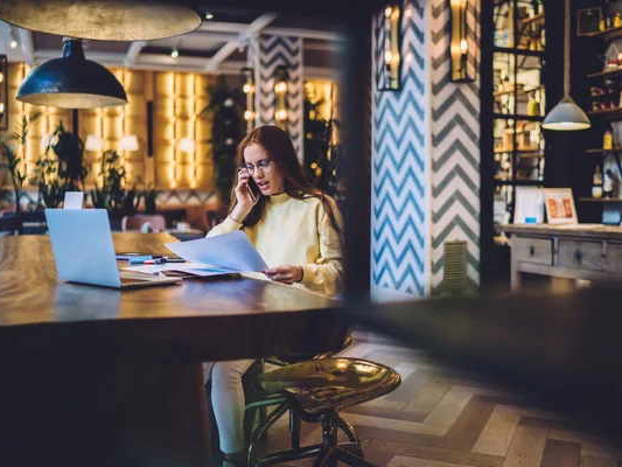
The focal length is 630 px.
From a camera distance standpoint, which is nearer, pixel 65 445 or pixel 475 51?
pixel 65 445

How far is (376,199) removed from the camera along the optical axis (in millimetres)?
5593

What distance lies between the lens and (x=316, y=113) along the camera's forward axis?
10203 mm

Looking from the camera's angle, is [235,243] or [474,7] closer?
[235,243]

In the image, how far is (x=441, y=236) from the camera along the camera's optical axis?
508cm

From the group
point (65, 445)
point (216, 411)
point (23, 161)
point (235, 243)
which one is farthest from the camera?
point (23, 161)

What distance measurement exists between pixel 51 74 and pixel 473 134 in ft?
11.6

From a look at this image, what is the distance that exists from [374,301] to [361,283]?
0.05 metres

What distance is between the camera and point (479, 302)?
0.35 m

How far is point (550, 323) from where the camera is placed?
297 millimetres

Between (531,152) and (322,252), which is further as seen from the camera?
(531,152)

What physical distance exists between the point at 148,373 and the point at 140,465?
0.17 meters

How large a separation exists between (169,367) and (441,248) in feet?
13.5

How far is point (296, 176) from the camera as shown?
6.95 ft

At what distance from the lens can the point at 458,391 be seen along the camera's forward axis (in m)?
2.96

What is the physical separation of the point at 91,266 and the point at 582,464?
1.76 metres

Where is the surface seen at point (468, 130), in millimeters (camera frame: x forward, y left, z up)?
(5103, -1285, 842)

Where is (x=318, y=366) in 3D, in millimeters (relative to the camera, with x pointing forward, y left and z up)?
(1786, -20, -377)

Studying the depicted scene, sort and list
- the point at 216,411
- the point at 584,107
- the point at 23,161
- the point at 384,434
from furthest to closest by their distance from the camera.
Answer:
1. the point at 23,161
2. the point at 584,107
3. the point at 384,434
4. the point at 216,411

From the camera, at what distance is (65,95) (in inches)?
106

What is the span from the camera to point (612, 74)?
4855 millimetres

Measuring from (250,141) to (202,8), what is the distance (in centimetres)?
173

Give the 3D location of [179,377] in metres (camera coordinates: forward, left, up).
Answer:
(1.20, 0.25, -0.28)
